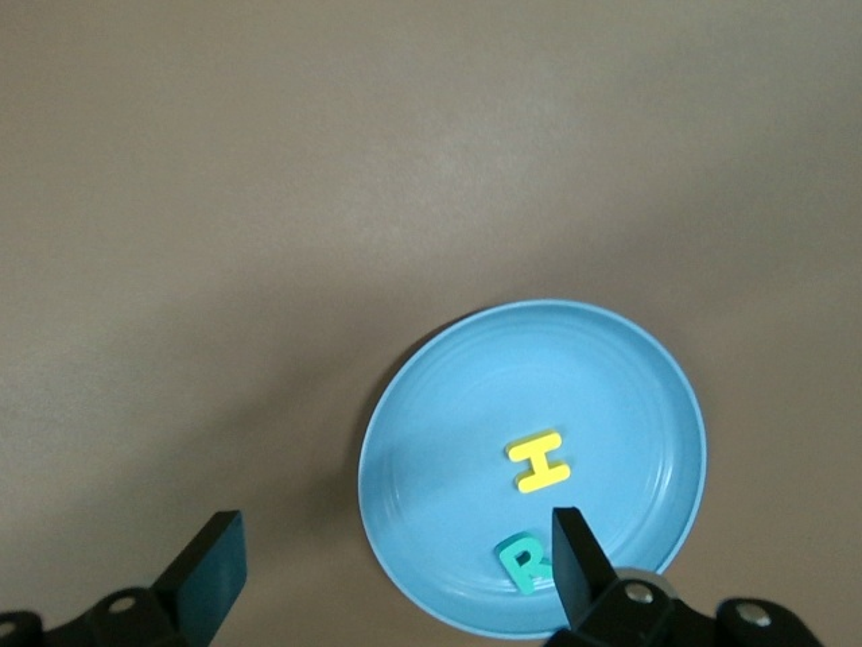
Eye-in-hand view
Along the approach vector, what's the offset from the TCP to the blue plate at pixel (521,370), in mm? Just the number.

136

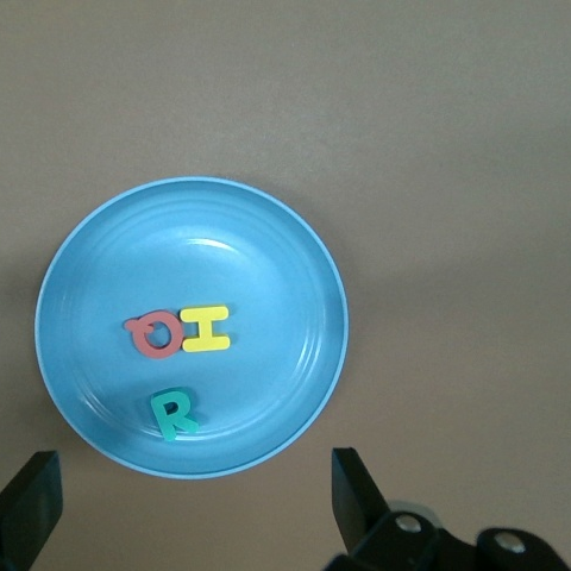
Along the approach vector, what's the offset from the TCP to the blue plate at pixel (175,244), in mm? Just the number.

145

